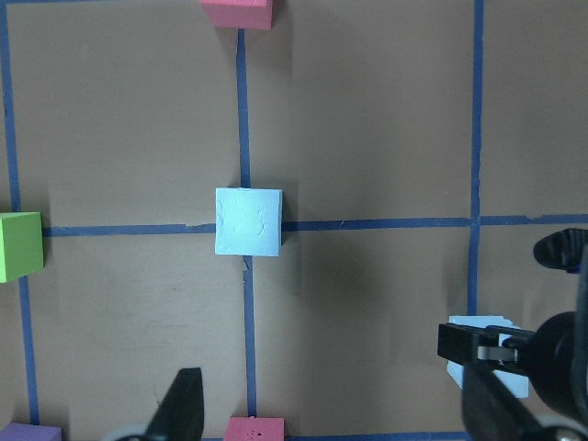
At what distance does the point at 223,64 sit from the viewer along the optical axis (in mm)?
432

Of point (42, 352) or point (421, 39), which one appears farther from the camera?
point (42, 352)

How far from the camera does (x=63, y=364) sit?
1.522 ft

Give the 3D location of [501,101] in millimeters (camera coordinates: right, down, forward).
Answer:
(210, -124, 436)

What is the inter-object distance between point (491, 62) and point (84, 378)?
0.55 meters

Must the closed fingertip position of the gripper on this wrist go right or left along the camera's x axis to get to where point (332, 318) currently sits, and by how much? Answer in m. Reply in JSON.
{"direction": "right", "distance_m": 0.026}

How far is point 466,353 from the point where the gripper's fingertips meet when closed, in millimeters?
208

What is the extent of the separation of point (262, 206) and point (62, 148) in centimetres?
22.6

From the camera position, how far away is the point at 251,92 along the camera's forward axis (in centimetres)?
43.5

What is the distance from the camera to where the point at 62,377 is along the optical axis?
46.5cm

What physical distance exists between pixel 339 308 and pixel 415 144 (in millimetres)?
190

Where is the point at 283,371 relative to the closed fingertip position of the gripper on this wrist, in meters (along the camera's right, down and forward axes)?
(-0.027, 0.106, 0.305)

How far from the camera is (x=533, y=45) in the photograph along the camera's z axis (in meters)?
0.43

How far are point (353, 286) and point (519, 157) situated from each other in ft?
0.72

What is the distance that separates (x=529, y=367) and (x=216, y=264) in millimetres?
299

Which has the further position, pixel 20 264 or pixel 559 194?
pixel 559 194

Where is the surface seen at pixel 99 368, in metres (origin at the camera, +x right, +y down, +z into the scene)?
(-0.215, 0.160, 0.465)

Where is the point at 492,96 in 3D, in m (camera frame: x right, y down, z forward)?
(0.201, -0.128, 0.436)

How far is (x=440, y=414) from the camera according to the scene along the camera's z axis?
471 mm

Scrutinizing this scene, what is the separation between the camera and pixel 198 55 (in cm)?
43.1

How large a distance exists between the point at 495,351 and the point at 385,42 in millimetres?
306

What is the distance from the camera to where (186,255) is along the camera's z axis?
0.45m

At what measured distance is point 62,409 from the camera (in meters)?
0.47

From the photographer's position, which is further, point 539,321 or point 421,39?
point 539,321

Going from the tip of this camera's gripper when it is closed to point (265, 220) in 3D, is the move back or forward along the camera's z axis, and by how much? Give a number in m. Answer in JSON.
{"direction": "forward", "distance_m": 0.228}
